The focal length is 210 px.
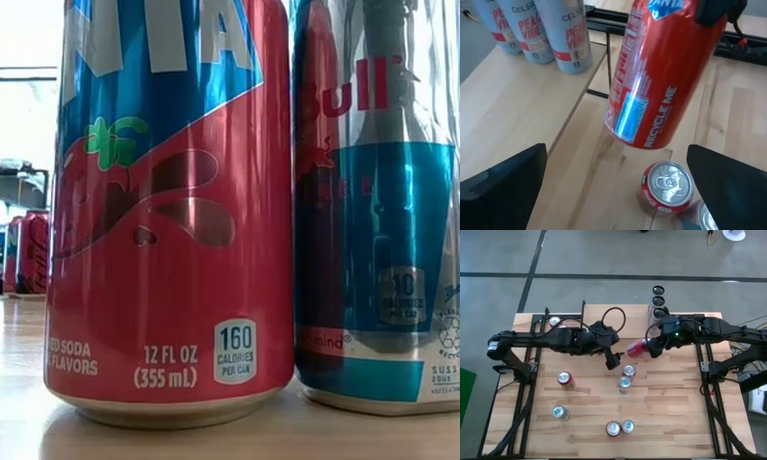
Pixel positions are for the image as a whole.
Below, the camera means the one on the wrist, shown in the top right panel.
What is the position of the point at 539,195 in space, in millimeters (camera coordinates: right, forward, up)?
(-135, 367, -148)

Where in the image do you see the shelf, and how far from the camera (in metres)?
(507,96), 0.302 metres

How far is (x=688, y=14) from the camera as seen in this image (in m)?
0.123

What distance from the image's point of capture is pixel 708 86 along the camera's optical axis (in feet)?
1.579

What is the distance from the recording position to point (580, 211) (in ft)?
1.156

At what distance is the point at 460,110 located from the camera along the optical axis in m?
0.291

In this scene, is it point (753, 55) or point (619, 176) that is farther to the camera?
point (753, 55)

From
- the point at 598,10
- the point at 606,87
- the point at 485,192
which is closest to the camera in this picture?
the point at 485,192

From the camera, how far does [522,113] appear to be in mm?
286

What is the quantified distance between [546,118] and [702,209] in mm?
219

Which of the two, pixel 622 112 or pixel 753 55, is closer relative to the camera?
pixel 622 112

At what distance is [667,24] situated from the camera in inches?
5.00

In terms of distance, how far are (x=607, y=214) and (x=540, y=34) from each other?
306 mm

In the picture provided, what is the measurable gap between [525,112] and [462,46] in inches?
83.10

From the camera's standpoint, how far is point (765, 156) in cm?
39.6

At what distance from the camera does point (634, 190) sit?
14.57 inches

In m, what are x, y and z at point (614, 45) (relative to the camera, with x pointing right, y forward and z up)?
(0.001, 0.559, 0.186)

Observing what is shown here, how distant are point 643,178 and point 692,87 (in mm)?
157
